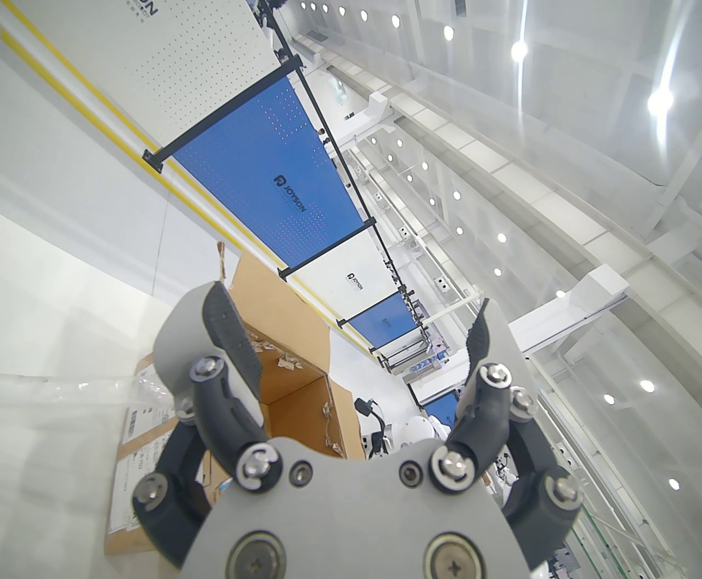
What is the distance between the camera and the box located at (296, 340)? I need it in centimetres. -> 50.0 centimetres
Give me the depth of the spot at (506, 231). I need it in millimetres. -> 8067 millimetres
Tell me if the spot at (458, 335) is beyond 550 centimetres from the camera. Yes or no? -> Yes
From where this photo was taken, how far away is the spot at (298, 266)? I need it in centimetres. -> 279.4 centimetres
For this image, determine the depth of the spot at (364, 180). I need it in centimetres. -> 998.0 centimetres
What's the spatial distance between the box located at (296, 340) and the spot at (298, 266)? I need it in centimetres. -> 237.6 centimetres
